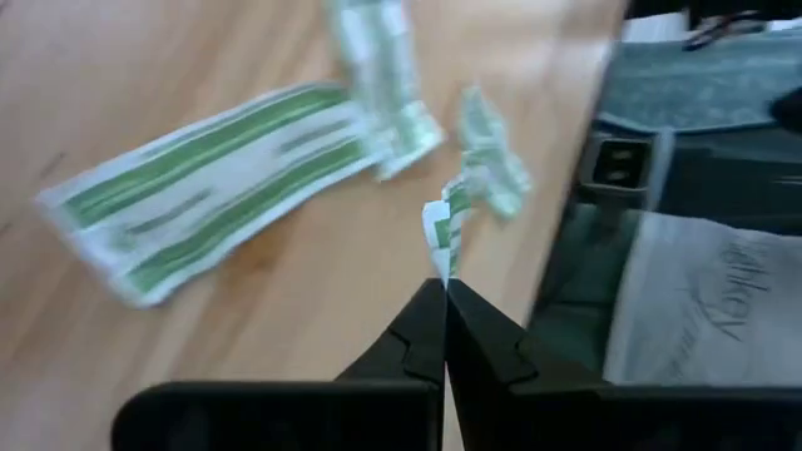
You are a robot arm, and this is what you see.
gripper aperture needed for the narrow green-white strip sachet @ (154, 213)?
About 1.2 in, judging by the image.
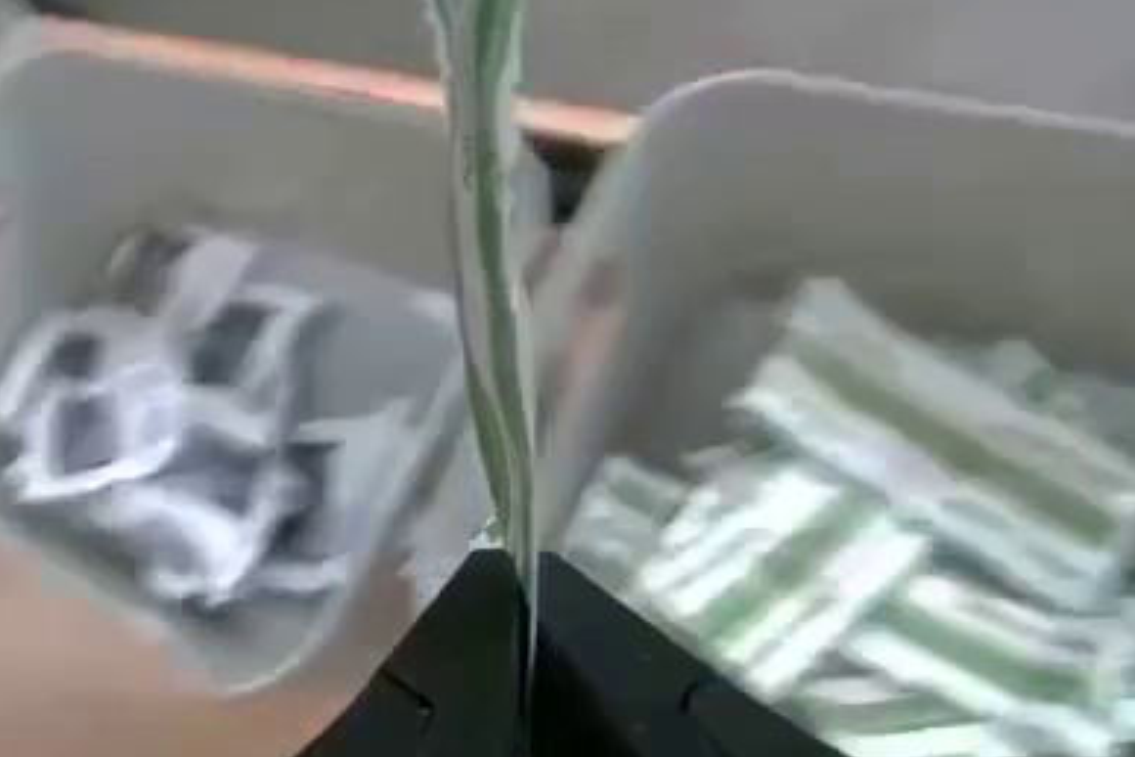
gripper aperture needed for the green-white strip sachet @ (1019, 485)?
About 1.3 in, judging by the image.
